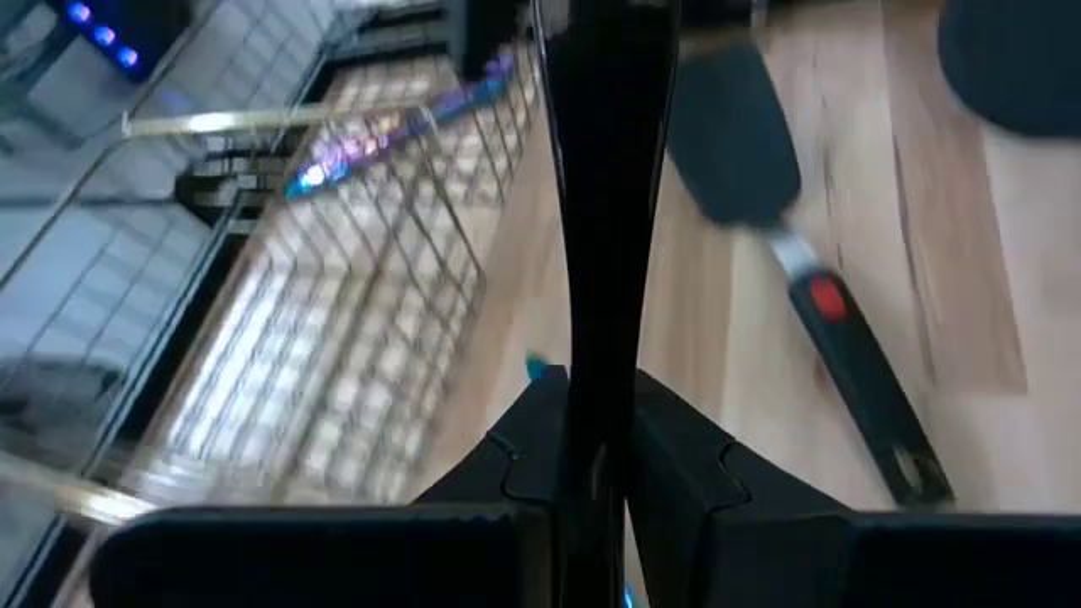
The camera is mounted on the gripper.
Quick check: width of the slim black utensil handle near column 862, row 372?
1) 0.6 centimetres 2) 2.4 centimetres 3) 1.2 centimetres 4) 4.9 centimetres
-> 2
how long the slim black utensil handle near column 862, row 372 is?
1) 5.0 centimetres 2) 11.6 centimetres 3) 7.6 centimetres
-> 2
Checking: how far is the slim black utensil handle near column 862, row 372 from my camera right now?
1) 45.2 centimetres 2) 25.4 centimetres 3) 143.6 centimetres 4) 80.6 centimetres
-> 2
